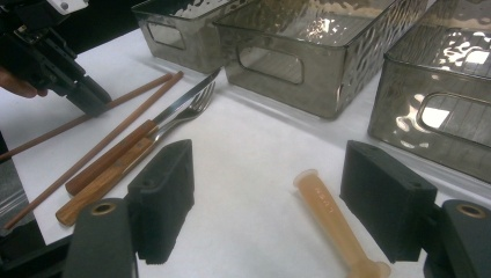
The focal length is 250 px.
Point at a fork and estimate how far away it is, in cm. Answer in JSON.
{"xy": [100, 187], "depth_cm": 21.7}
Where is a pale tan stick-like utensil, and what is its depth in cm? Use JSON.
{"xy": [345, 241], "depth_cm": 15.6}
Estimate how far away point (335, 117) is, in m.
0.247
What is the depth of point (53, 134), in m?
0.298
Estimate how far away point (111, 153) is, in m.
0.239
